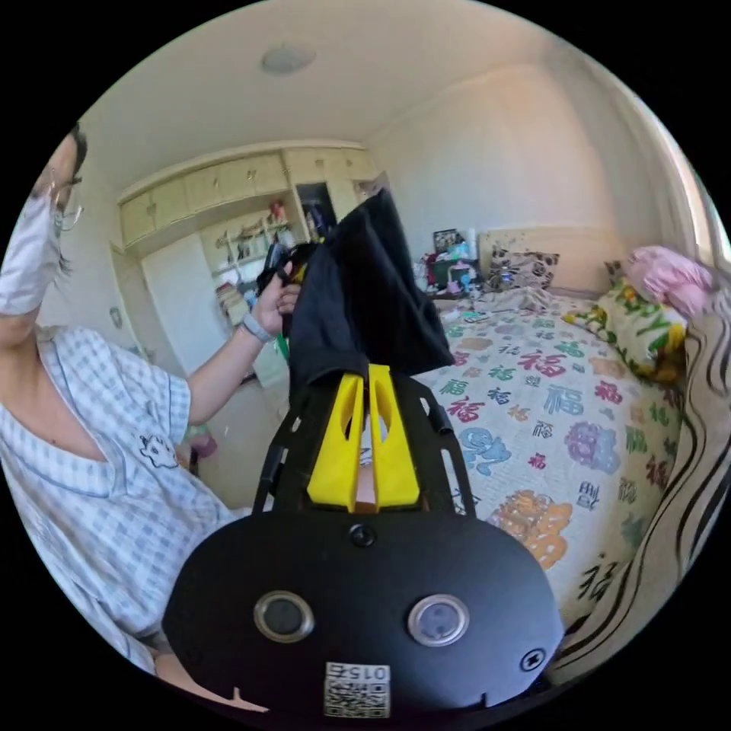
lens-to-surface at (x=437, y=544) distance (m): 0.04
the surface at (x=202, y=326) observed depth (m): 2.14
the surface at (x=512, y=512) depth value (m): 0.31
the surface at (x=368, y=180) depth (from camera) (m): 2.19
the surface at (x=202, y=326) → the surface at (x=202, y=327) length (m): 0.02
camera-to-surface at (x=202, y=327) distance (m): 2.14
